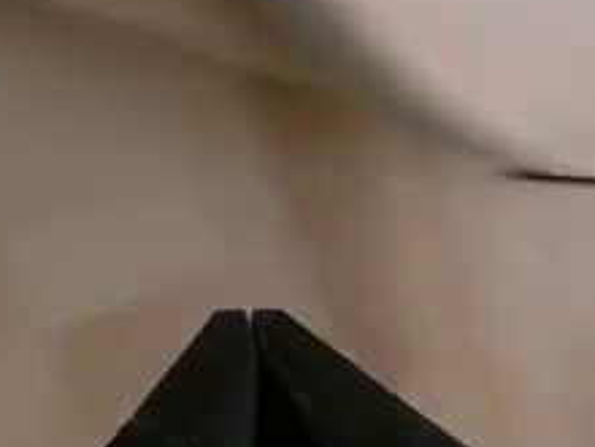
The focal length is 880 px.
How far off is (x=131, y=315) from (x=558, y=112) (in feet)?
0.34

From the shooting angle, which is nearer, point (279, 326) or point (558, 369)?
point (279, 326)

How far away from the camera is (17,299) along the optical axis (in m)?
0.19

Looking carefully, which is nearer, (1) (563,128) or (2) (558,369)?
(1) (563,128)

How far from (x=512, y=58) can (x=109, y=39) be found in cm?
8.9

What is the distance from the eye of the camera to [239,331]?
0.10 m

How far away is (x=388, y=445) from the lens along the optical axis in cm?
7.2

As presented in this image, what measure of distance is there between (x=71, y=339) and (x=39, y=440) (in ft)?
0.08

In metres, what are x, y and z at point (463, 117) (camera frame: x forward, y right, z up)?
(0.152, 0.027, 0.018)

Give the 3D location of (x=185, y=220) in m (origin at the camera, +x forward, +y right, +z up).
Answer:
(0.212, -0.028, 0.001)

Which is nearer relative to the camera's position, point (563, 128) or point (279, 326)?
point (279, 326)

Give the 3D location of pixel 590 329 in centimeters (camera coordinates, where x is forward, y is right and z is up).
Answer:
(29.6, 9.2, -3.4)

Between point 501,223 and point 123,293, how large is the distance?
12.2cm

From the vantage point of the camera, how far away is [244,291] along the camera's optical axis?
22.3 centimetres

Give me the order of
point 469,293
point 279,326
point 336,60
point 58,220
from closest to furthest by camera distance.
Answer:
point 279,326
point 336,60
point 58,220
point 469,293

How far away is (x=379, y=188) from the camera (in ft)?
0.80

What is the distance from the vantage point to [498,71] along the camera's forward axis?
16.2 cm

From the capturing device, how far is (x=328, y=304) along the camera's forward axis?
238 millimetres

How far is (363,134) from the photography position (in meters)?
0.24

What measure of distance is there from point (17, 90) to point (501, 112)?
10.2 cm

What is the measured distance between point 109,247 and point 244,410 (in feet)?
0.43

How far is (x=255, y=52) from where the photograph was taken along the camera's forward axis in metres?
0.17

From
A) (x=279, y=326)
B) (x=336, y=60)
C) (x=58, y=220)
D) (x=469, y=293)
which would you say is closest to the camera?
(x=279, y=326)
